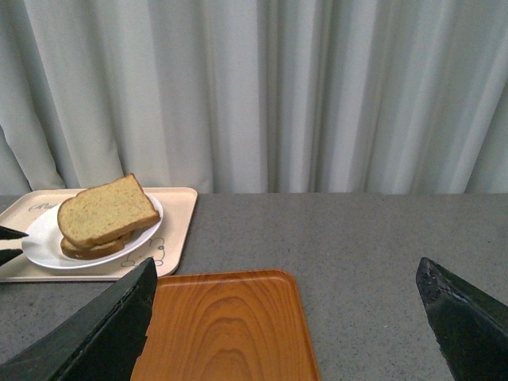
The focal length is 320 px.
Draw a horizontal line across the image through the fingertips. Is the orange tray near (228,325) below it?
yes

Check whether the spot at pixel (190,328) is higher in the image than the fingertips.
no

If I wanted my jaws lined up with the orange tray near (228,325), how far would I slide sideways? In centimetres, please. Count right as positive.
-4

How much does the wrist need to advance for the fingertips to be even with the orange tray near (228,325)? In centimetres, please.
19

